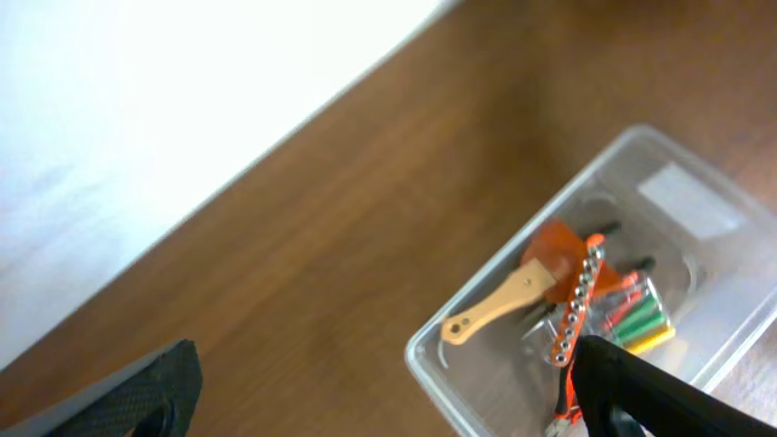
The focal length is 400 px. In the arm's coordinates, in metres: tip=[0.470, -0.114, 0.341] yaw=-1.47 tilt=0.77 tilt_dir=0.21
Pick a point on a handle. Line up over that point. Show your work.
Handle: pixel (527, 283)
Going straight down, the gripper lands at: (421, 349)
Gap right in the picture: about 0.109 m
Gap up in the picture: about 0.065 m
Picture right, in the arm's axes = (cos(yaw), sin(yaw)) = (cos(-1.47), sin(-1.47)) = (0.101, -0.995)
Picture up, in the arm's axes = (-sin(yaw), cos(yaw)) = (0.995, 0.101)
Move = gap right * picture right + gap up * picture up = 0.109 * (0.101, -0.995) + 0.065 * (0.995, 0.101) = (0.076, -0.102) m
Target = tip + move = (0.470, -0.114) + (0.076, -0.102) = (0.546, -0.216) m
Length of the move = sqrt(0.076^2 + (-0.102)^2) = 0.127 m
Lined up before the move (within 0.02 m)? 0.127 >= 0.02, so no
